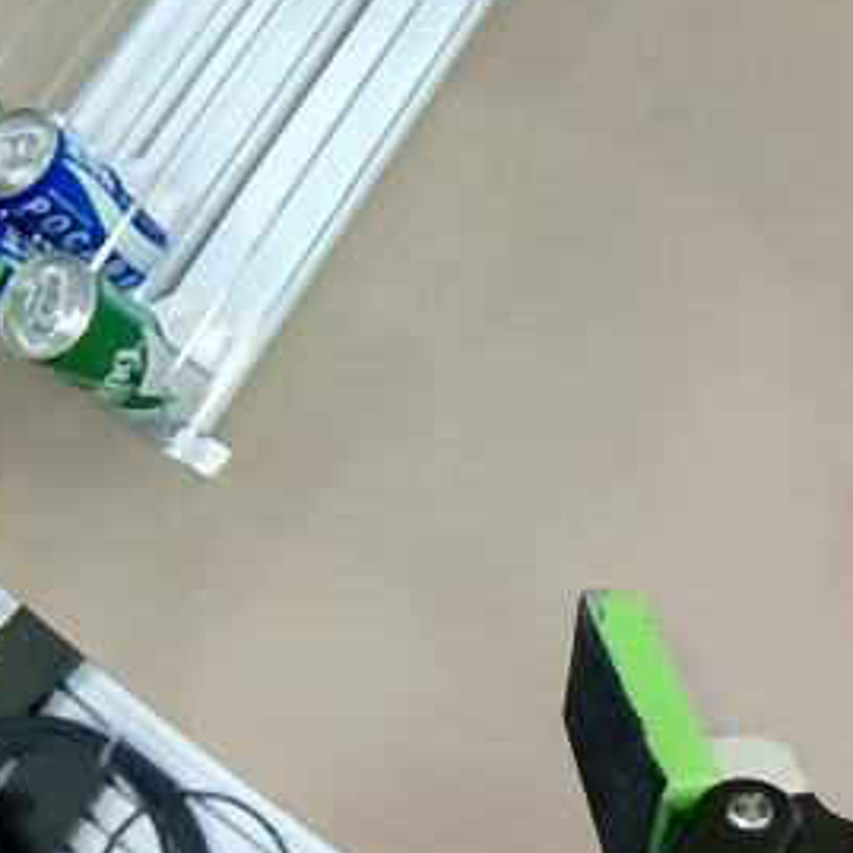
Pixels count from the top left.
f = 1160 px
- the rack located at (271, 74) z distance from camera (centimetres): 69.1
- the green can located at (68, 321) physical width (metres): 0.046
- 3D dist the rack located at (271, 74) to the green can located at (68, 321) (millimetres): 244
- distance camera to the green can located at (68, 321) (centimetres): 51.2
